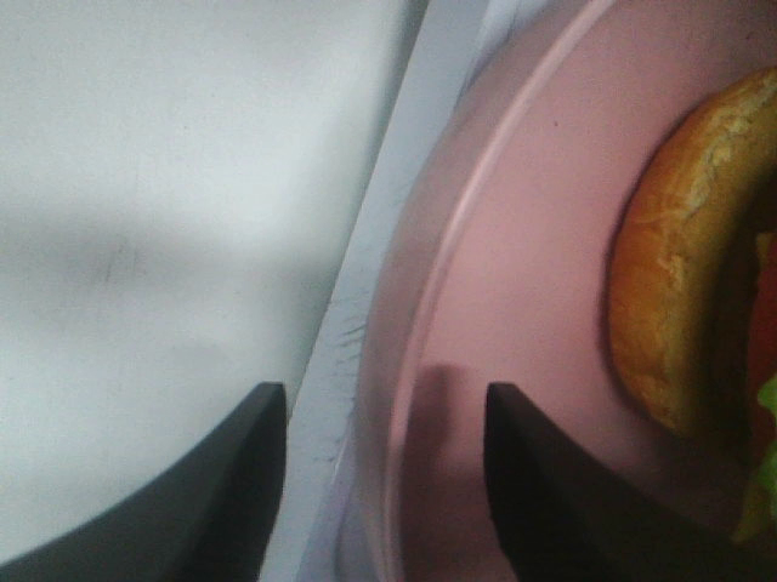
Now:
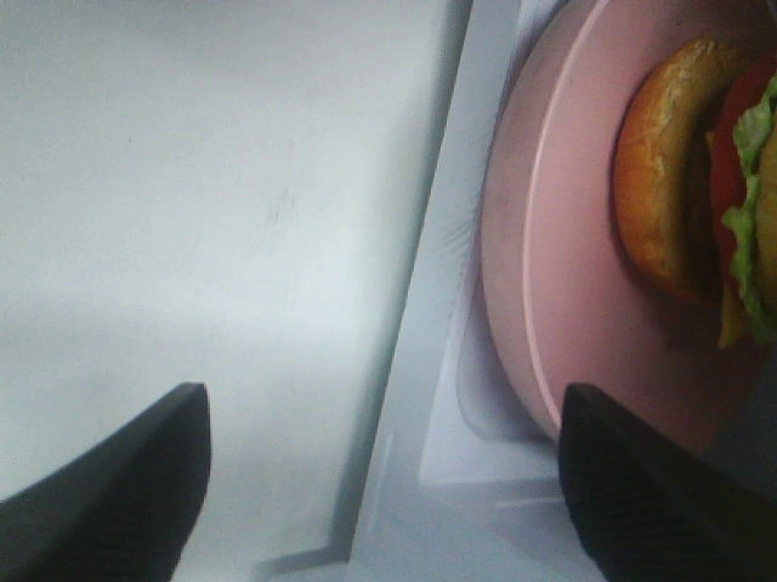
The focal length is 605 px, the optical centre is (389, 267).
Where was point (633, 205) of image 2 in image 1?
[625, 318]
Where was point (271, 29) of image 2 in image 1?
[111, 24]
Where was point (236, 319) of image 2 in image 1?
[37, 424]
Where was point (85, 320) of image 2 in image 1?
out of view
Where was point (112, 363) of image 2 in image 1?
out of view
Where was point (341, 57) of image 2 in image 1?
[230, 68]
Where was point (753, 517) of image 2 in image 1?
on the gripper
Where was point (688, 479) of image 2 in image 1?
on the gripper
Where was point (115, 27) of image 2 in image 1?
out of view
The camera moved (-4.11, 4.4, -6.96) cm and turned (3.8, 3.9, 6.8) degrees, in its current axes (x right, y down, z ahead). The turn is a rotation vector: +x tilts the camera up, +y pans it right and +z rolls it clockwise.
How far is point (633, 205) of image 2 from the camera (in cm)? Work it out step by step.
Match in image 1: (625, 318)
Lens distortion: small
Corrected for the turn = (625, 318) rotated by (-3.8, -3.9, -6.8) degrees = (587, 331)
Parallax in y = 331 - 205 = 126 px
Pixels from centre = 331 - 267 = 64 px
Depth = (focal length * move down - pixels from centre * move ahead) / parallax = (605 * 4.4 - 64 * (-6.96)) / 126 = (2662 - (-445.44)) / 126 = 3107.44 / 126 = 24.7 cm
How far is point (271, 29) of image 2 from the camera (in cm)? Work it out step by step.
Match in image 1: (111, 24)
Lens distortion: small
Corrected for the turn = (111, 24) rotated by (-3.8, -3.9, -6.8) degrees = (41, 99)
Parallax in x = 41 - 271 = -230 px
Pixels from centre = 41 - 389 = -348 px
Depth = (focal length * move right - pixels from centre * move ahead) / parallax = (605 * (-4.11) - (-348) * (-6.96)) / (-230) = (-2486.55 - 2422.08) / (-230) = -4908.63 / (-230) = 21.3 cm
